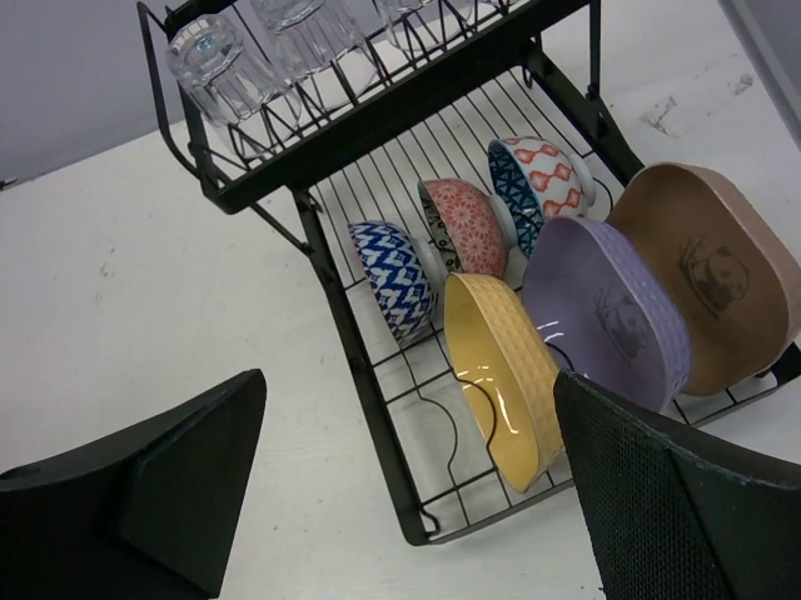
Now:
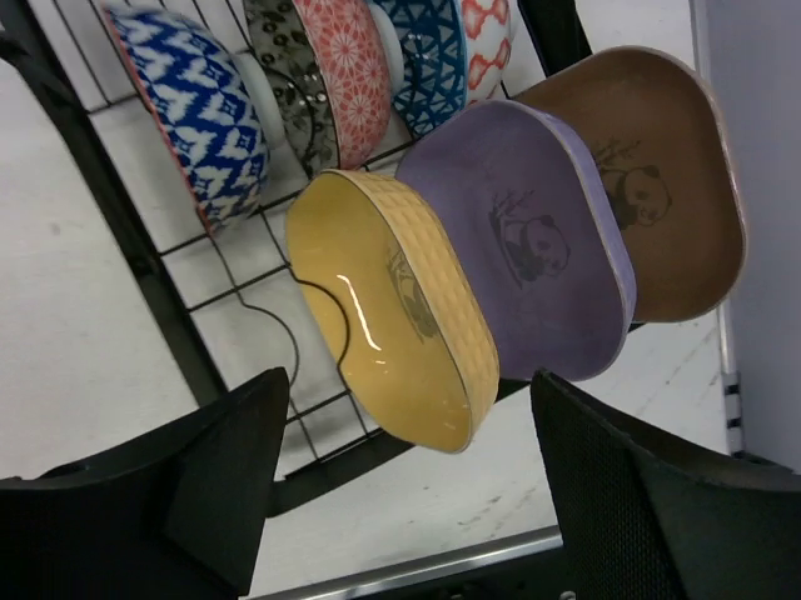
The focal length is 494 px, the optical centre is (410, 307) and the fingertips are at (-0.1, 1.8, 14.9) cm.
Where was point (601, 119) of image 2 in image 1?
[674, 224]
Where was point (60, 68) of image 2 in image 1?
[332, 264]
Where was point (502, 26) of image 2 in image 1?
[566, 182]
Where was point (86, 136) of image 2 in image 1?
[342, 301]
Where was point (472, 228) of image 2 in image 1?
[584, 323]
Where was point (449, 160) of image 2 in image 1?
[554, 272]
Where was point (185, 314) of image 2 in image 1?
[384, 406]
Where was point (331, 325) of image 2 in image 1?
[482, 414]
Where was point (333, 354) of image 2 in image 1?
[484, 438]
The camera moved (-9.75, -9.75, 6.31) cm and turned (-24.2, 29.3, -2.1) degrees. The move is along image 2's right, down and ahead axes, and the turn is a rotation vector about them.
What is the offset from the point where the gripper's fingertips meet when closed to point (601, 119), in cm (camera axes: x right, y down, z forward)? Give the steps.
Match in image 1: (674, 224)
Lens distortion: small
With the camera's turn undone = (674, 224) rotated by (24.2, -29.3, 2.1) degrees = (421, 9)
Parallax in x = 421 − 601 = -180 px
Pixels from centre = 421 − 410 = 11 px
Depth = (focal length × move right − pixels from centre × move ahead) ÷ parallax = (494 × (-9.75) − 11 × 6.31) ÷ (-180) = (-4816.5 − 69.41) ÷ (-180) = -4885.91 ÷ (-180) = 27.1 cm
Right of the camera ≈ 10.6 cm
Down from the camera ≈ -10.5 cm
Offset = (right, down, depth) − fingertips = (10.6, -10.5, 27.1) − (-0.1, 1.8, 14.9) = (10.7, -12.3, 12.2) cm
Is that point where the fingertips would close? no
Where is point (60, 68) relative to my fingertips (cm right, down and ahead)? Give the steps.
Match in image 1: (332, 264)
Lens distortion: small
With the camera's turn undone = (332, 264) rotated by (24.2, -29.3, 2.1) degrees = (-22, -35)
Parallax in y = -35 − 68 = -103 px
Pixels from centre = -35 − 307 = -342 px
Depth = (focal length × move down − pixels from centre × move ahead) ÷ parallax = (494 × (-9.75) − (-342) × 6.31) ÷ (-103) = (-4816.5 − (-2158.02)) ÷ (-103) = -2658.48 ÷ (-103) = 25.8 cm
Right of the camera ≈ -18.6 cm
Down from the camera ≈ -12.7 cm
Offset = (right, down, depth) − fingertips = (-18.6, -12.7, 25.8) − (-0.1, 1.8, 14.9) = (-18.5, -14.5, 10.9) cm
Is that point where the fingertips would close? no
